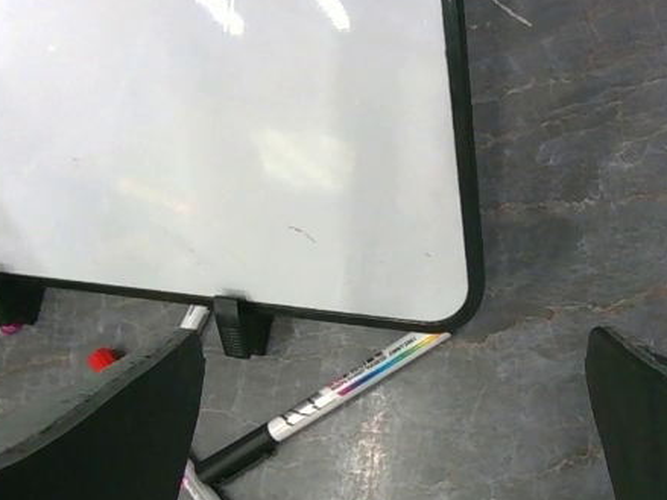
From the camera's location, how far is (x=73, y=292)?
0.381 metres

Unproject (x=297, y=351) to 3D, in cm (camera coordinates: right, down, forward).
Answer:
(-1.6, 4.8, 31.3)

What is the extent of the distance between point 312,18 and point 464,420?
16.8 centimetres

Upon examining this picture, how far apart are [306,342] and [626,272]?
0.147 meters

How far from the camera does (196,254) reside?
29.7cm

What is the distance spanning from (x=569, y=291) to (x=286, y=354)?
0.439 ft

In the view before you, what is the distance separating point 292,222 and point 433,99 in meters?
0.081

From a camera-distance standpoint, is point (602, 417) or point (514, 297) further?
point (514, 297)

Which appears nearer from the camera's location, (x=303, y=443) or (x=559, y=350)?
(x=559, y=350)

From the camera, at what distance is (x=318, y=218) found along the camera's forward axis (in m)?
0.256

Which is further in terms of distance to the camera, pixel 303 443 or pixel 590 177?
pixel 303 443

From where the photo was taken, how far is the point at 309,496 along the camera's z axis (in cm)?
29.1

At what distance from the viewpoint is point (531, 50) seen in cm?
30.4

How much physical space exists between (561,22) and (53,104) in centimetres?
22.8

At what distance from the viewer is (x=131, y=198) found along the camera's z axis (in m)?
0.297

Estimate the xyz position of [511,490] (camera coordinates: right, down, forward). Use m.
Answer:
(0.072, 0.097, 0.255)

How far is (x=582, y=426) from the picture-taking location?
0.250 m

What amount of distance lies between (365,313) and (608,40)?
166 mm

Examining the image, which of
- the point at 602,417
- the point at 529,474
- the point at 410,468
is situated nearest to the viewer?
the point at 602,417

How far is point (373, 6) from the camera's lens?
0.205 meters

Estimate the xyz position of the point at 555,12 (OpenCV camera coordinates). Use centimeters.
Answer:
(10.5, -11.2, 30.4)

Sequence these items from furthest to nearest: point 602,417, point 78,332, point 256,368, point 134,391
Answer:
1. point 78,332
2. point 256,368
3. point 602,417
4. point 134,391

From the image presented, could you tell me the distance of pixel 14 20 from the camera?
0.273m
